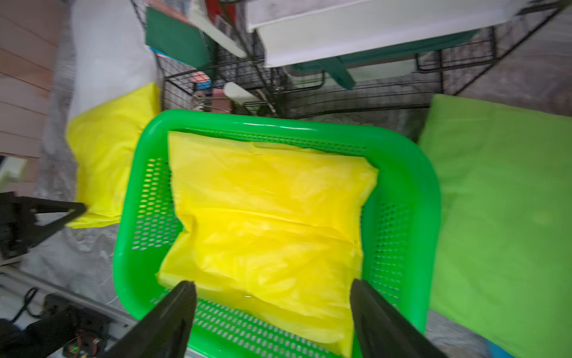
Which one are the fingertips closer to: the lime-green sheet at <497, 149> or the bright green perforated plastic basket at <402, 208>?

the bright green perforated plastic basket

How far should the end effector advance along its axis to be level with the yellow sheet at <267, 248>?

Looks like 136 millimeters.

How much lateral travel brings the tool tip in line with the yellow sheet at <267, 248>?

Should be 15 millimeters to the left.

